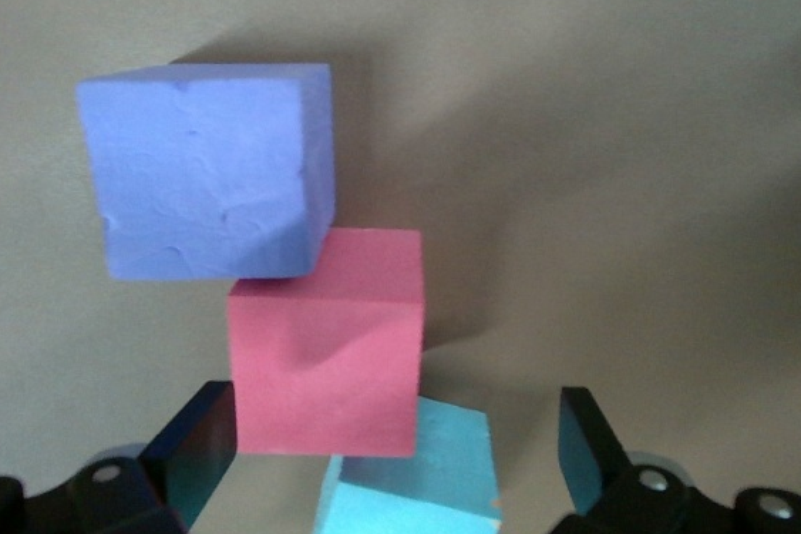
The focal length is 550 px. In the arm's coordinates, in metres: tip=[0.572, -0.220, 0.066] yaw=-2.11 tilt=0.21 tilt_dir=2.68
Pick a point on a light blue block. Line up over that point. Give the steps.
Light blue block: at (414, 487)
Spot straight below the gripper: (399, 390)
Gap right in the picture ≈ 0.003 m
Gap up in the picture ≈ -0.047 m
Picture right, in the arm's axes = (cos(yaw), sin(yaw)) = (cos(-2.11), sin(-2.11)) = (-0.513, -0.858)
Picture up, in the arm's axes = (-sin(yaw), cos(yaw)) = (0.858, -0.513)
Move = gap right * picture right + gap up * picture up = 0.003 * (-0.513, -0.858) + (-0.047) * (0.858, -0.513) = (-0.042, 0.022) m
Goal = tip + move = (0.572, -0.220) + (-0.042, 0.022) = (0.530, -0.198) m
Distance to move = sqrt((-0.042)^2 + 0.022^2) = 0.047 m
Lined up before the move (within 0.02 m)? 0.047 >= 0.02, so no
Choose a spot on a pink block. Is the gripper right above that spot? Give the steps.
Pink block: at (327, 342)
Spot straight below the gripper: (399, 390)
Gap right in the picture ≈ -0.022 m
Gap up in the picture ≈ 0.019 m
Picture right, in the arm's axes = (cos(yaw), sin(yaw)) = (cos(-2.11), sin(-2.11)) = (-0.513, -0.858)
Picture up, in the arm's axes = (-sin(yaw), cos(yaw)) = (0.858, -0.513)
Move = gap right * picture right + gap up * picture up = -0.022 * (-0.513, -0.858) + 0.019 * (0.858, -0.513) = (0.028, 0.009) m
Goal = tip + move = (0.572, -0.220) + (0.028, 0.009) = (0.600, -0.211) m
Distance to move = sqrt(0.028^2 + 0.009^2) = 0.029 m
Lined up (within 0.02 m)? 0.029 >= 0.02, so no
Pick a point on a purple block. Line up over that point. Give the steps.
Purple block: at (208, 173)
Spot straight below the gripper: (399, 390)
Gap right in the picture ≈ -0.052 m
Gap up in the picture ≈ 0.073 m
Picture right, in the arm's axes = (cos(yaw), sin(yaw)) = (cos(-2.11), sin(-2.11)) = (-0.513, -0.858)
Picture up, in the arm's axes = (-sin(yaw), cos(yaw)) = (0.858, -0.513)
Move = gap right * picture right + gap up * picture up = -0.052 * (-0.513, -0.858) + 0.073 * (0.858, -0.513) = (0.089, 0.007) m
Goal = tip + move = (0.572, -0.220) + (0.089, 0.007) = (0.661, -0.213) m
Distance to move = sqrt(0.089^2 + 0.007^2) = 0.089 m
Lined up before the move (within 0.02 m)? 0.089 >= 0.02, so no
